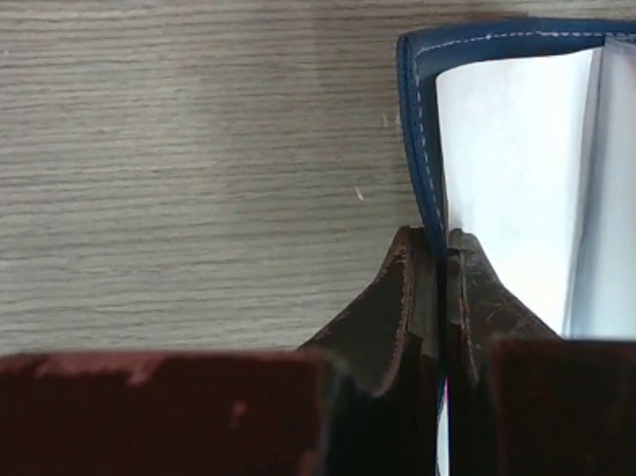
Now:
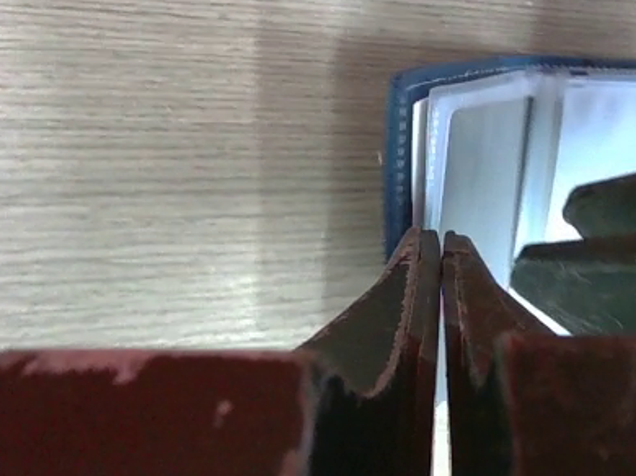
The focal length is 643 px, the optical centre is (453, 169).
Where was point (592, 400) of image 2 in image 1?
on the gripper
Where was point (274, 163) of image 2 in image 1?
[242, 207]
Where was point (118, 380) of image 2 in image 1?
on the gripper
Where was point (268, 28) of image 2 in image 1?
[211, 64]
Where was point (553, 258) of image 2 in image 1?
moved
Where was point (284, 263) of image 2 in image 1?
[269, 308]
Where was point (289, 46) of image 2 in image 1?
[237, 81]
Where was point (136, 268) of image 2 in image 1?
[121, 315]
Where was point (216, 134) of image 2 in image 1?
[176, 180]
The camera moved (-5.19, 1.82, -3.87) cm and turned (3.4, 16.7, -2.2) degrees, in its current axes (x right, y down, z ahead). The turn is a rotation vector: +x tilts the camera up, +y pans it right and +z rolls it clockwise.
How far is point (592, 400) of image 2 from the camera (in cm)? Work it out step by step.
Match in image 1: it moves with the camera, so can't triangulate
Estimated depth ≈ 3.2 cm
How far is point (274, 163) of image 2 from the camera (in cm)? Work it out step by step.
Match in image 1: (242, 207)
Lens distortion: small
Corrected for the turn = (242, 207) rotated by (-3.4, -16.7, 2.2) degrees = (1, 241)
Disparity in x = 1 - 274 = -273 px
Pixels from centre = 1 - 453 = -452 px
Depth = (focal length · move right - pixels from centre · move ahead) / disparity = (643 · (-5.19) - (-452) · (-3.87)) / (-273) = (-3337.17 - 1749.24) / (-273) = -5086.41 / (-273) = 18.6 cm
